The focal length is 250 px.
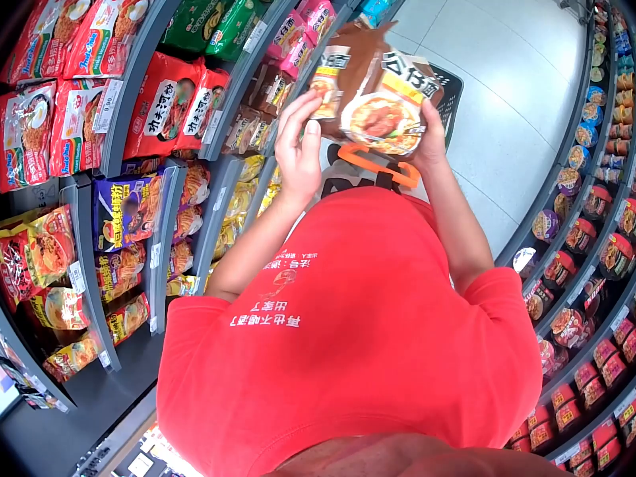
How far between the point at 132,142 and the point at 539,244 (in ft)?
5.752

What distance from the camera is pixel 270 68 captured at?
733mm

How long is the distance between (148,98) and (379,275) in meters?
0.557

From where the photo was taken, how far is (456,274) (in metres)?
0.402

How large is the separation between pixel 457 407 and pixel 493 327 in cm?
10.0

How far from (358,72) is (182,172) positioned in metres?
0.523

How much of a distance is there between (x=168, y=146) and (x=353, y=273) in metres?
0.546

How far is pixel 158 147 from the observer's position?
1.556 ft

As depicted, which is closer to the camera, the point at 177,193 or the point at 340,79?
the point at 340,79

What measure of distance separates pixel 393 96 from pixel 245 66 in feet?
1.607

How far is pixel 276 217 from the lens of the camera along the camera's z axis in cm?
36.4

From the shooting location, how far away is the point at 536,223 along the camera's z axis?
38.35 inches

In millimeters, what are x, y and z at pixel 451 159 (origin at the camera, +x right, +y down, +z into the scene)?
(750, -441, 1176)

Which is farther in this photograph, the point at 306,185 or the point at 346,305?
the point at 306,185

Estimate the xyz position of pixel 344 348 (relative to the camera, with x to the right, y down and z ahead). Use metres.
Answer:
(0.022, 0.093, 0.192)

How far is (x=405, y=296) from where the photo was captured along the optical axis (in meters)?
0.238

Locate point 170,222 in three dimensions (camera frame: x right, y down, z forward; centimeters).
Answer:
(-43.9, -4.5, 63.3)

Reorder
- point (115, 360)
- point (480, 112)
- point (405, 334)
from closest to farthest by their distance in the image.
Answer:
point (405, 334)
point (115, 360)
point (480, 112)

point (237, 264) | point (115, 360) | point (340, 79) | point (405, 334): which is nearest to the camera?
point (405, 334)

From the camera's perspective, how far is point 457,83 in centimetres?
68.2

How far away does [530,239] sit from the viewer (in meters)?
1.012

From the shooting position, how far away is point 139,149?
428mm

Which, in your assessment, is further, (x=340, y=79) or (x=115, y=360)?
(x=115, y=360)
